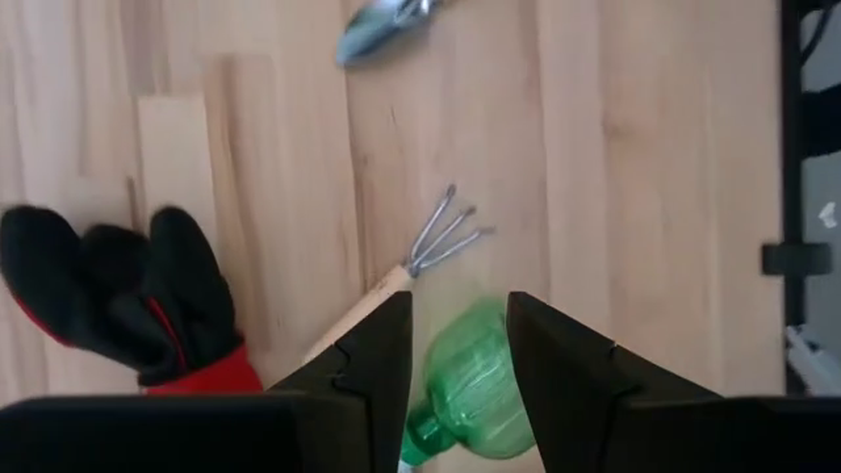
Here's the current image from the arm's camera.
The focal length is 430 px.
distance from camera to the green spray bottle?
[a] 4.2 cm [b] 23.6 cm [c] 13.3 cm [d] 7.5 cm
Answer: [b] 23.6 cm
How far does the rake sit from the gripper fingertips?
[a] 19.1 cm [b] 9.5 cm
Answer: [a] 19.1 cm
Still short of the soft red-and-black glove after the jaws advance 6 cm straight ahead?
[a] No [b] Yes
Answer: [b] Yes
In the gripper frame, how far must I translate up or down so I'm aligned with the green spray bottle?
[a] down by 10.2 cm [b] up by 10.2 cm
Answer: [a] down by 10.2 cm
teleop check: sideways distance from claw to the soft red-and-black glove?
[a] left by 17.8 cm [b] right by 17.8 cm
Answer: [a] left by 17.8 cm
